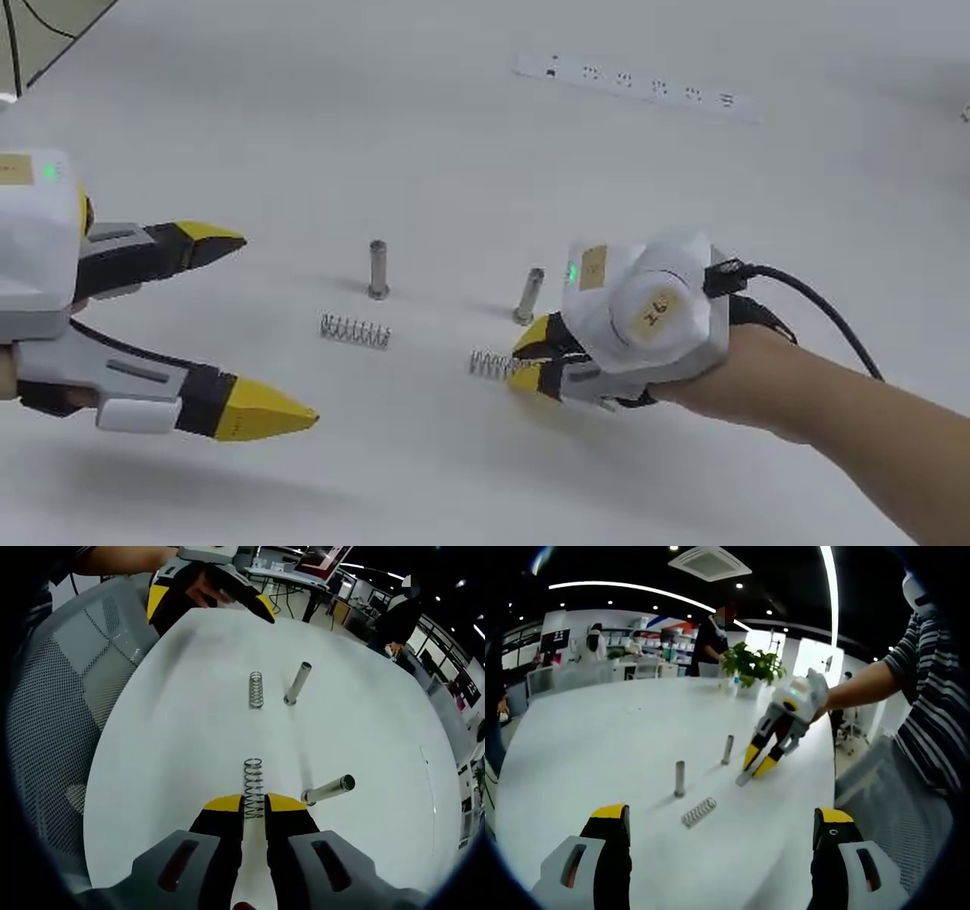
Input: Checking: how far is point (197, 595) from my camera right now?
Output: 18.7 cm
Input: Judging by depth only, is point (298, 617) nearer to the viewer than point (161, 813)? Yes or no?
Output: no
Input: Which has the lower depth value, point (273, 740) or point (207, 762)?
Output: point (207, 762)
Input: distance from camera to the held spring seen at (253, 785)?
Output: 13.1 cm
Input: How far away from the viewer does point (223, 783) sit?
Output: 12.9 cm
